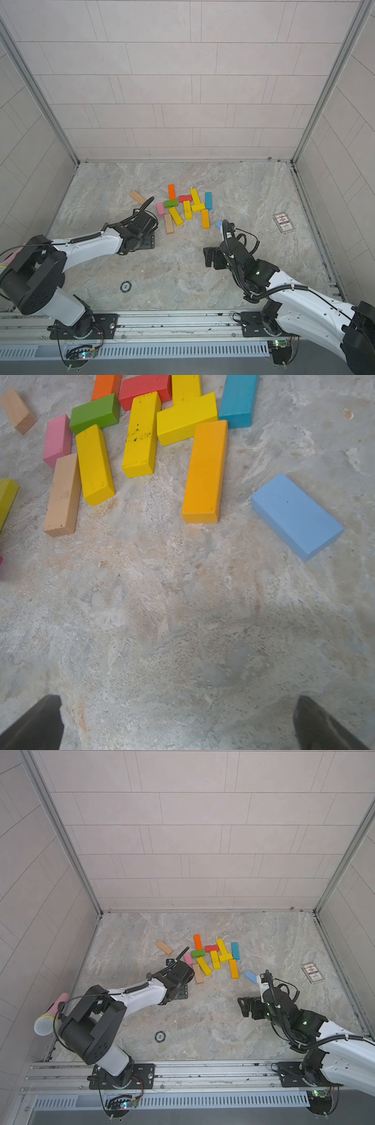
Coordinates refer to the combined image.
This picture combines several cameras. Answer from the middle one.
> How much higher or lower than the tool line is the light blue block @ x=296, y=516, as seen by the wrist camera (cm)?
Jog 4.3 cm up.
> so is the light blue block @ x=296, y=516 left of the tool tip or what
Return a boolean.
False
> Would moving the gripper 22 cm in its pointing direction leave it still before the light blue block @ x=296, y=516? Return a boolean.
False
